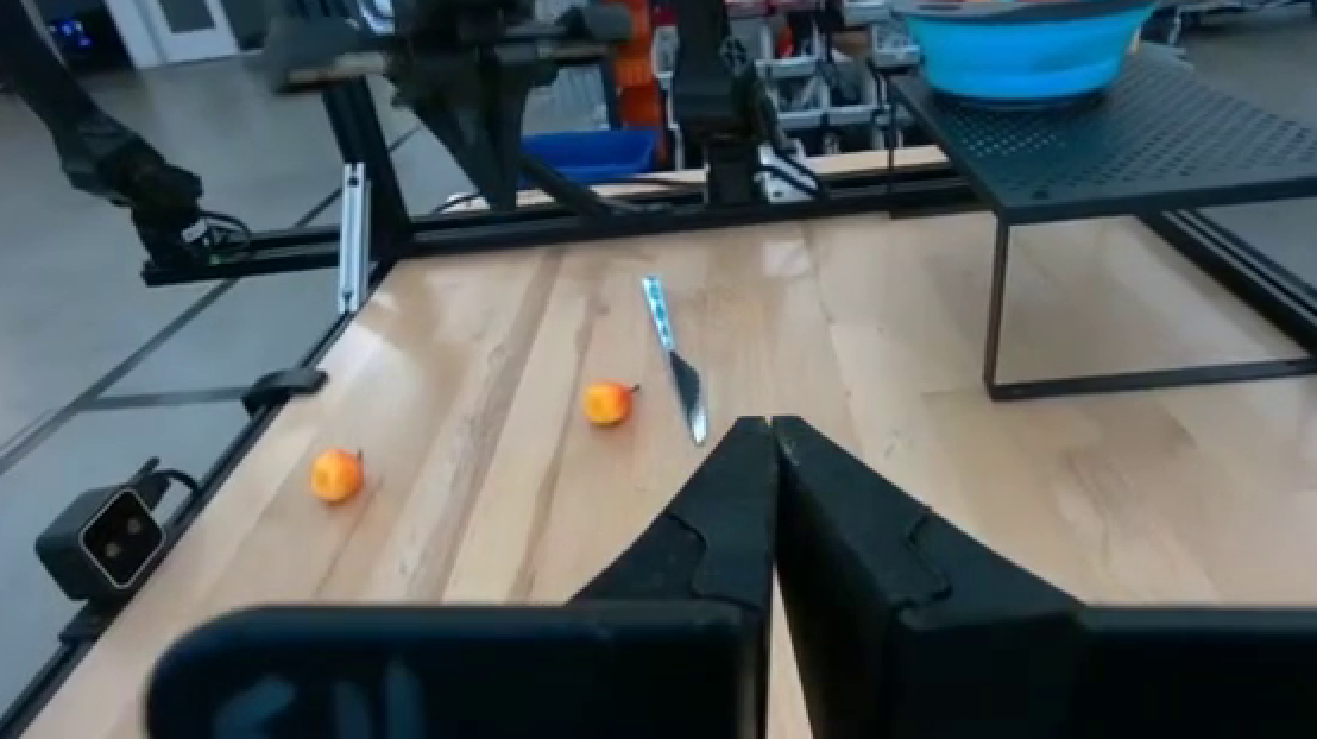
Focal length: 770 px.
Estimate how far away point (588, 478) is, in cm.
46.9
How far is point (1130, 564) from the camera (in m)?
0.369
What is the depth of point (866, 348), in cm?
55.9
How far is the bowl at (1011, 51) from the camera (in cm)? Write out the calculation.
Actual span: about 14.9 cm
Opposite edges: (915, 39), (1138, 27)
Span in pixels = sqrt((1138 - 915)^2 + (39 - 27)^2) = 223 px
Depth = focal length * actual span / span in pixels = 770 * 14.9 / 223 = 51.4 cm
